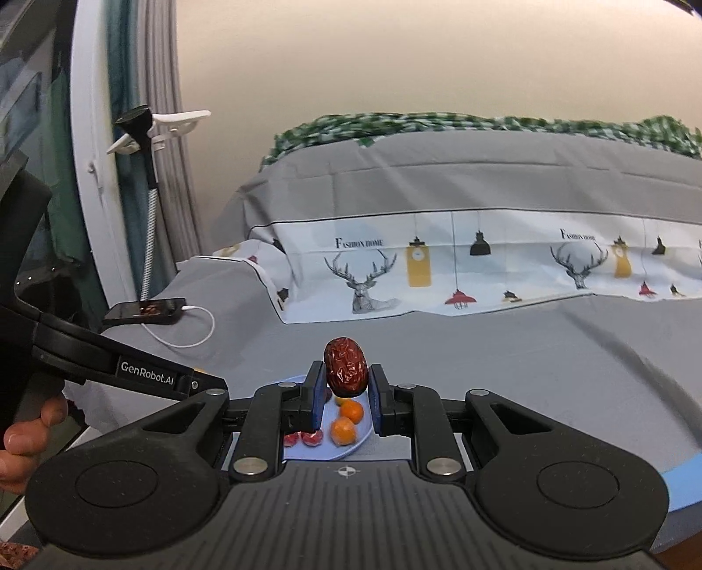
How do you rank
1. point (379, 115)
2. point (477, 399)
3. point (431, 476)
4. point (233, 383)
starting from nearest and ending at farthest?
1. point (431, 476)
2. point (477, 399)
3. point (233, 383)
4. point (379, 115)

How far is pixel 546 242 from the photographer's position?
2.446ft

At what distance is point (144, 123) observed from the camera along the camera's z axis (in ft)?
2.309

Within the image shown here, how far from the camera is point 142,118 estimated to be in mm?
687

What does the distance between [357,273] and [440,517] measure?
0.842m

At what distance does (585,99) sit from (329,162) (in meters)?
0.880

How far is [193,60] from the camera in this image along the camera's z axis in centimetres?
93.5

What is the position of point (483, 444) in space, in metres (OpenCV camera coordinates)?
(0.033, 0.037, 0.071)

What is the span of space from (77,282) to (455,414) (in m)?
1.890

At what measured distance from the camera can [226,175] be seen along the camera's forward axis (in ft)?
3.675

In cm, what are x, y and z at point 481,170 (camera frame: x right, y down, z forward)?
(34.6, -32.1, 76.3)

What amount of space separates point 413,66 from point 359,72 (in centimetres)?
17.5

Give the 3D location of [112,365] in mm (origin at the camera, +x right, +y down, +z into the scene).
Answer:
(-101, 30, 112)

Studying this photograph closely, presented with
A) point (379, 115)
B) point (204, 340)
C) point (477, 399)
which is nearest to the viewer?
point (477, 399)

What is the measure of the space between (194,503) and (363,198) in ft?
2.835

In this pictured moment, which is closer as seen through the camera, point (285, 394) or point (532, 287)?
point (285, 394)

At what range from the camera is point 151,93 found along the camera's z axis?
840 millimetres

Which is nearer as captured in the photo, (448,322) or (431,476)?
(431,476)

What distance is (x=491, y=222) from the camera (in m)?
0.775

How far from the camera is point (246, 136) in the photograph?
3.411ft

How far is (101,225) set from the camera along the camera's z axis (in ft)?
3.222

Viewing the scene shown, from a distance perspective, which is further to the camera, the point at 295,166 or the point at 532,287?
the point at 295,166

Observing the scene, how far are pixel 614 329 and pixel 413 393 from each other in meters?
0.706
